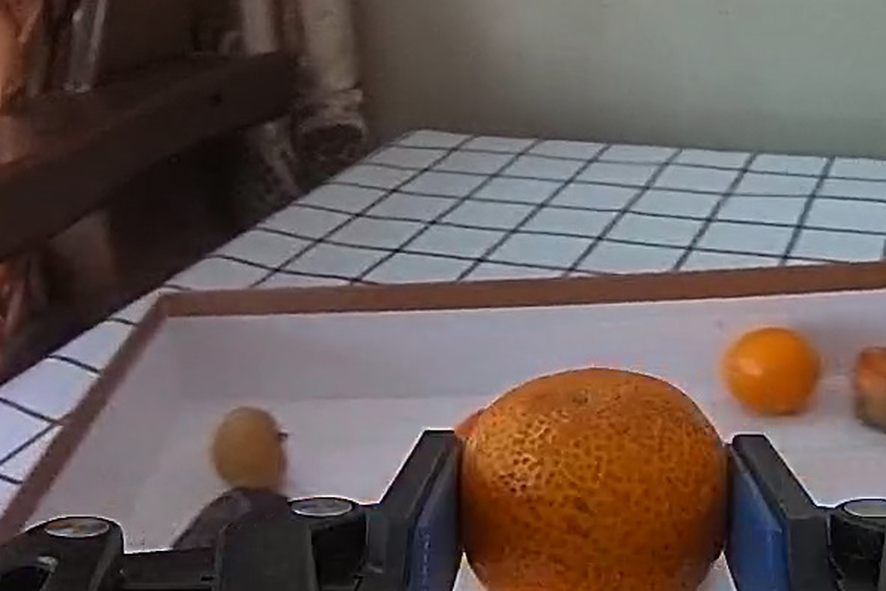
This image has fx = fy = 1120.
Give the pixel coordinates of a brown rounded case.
I don't see any brown rounded case in this image.
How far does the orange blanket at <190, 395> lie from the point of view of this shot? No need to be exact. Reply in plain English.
No orange blanket in view, so I can't say.
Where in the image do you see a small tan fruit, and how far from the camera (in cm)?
<246, 442>, 34 centimeters
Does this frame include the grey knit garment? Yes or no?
No
